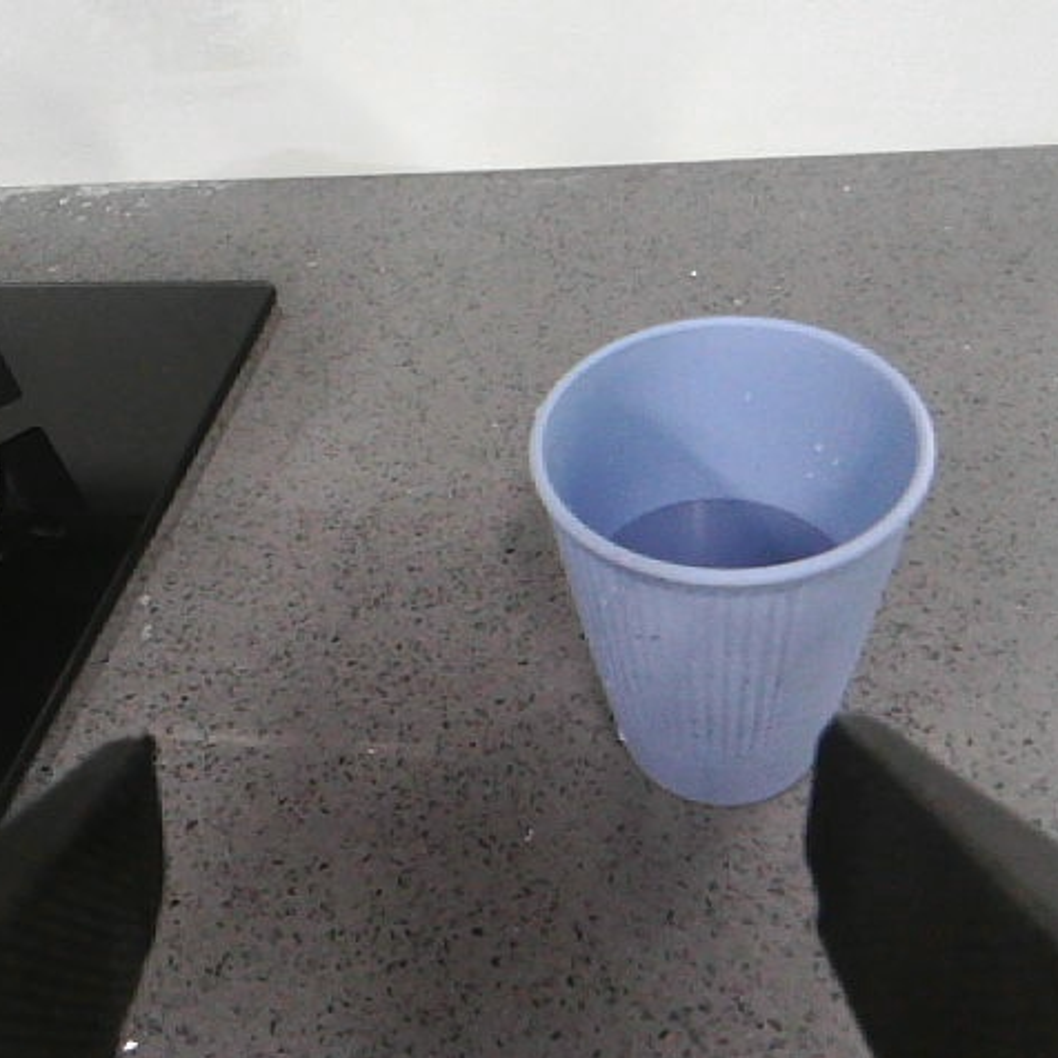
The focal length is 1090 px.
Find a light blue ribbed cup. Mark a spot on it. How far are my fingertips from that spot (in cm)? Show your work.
Where the fingertips would meet: pixel (497, 805), depth ≈ 11.7 cm
Light blue ribbed cup: pixel (727, 665), depth ≈ 22.5 cm
Ahead = object depth − fingertip depth = 22.5 − 11.7 = 10.8 cm
Right of the fingertips ≈ 4.8 cm
Down from the fingertips ≈ 0.0 cm
Distance = √(ahead² + right² + down²) = √(10.8² + 4.8² + 0.0²) = 11.8 cm
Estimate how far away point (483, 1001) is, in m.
0.259
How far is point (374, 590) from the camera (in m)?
0.353
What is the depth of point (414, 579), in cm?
35.4
